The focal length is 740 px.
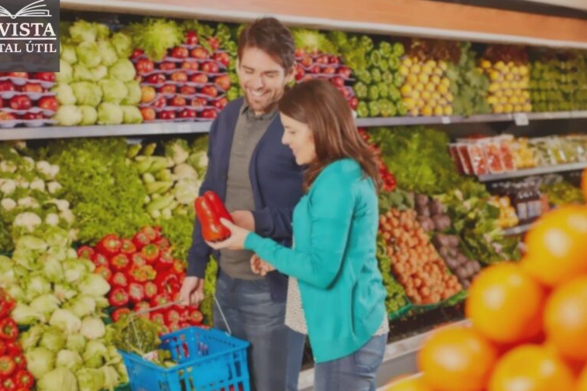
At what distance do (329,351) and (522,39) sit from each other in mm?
3405

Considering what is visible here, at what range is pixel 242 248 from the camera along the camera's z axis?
2356 millimetres

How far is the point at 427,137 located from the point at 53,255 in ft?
9.08

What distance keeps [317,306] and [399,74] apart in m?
2.82

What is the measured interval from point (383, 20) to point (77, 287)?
6.82ft

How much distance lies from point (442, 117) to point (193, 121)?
180cm

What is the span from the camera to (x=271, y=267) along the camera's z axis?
7.85 ft

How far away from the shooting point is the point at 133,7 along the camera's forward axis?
2904 millimetres

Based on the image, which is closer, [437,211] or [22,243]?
[22,243]

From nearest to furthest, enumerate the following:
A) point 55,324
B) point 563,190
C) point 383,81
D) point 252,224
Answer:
1. point 252,224
2. point 55,324
3. point 383,81
4. point 563,190

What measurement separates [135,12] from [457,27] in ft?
6.70

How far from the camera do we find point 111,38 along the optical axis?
3.41 meters

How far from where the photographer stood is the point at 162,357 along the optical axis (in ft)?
8.79

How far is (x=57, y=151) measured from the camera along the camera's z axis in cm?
328

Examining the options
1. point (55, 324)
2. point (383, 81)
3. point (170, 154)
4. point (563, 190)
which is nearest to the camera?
point (55, 324)

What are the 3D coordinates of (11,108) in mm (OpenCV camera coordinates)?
(-1121, -344, 2913)

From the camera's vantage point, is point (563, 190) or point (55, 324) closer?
point (55, 324)

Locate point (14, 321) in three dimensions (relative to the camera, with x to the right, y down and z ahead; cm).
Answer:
(-106, 48, 280)

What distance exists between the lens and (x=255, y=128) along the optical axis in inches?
99.9

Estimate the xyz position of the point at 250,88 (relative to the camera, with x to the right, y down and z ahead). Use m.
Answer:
(-0.14, -0.36, 2.46)

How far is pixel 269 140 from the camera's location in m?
2.46

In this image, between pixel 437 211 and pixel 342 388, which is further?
pixel 437 211

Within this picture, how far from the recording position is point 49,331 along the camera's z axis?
284 cm
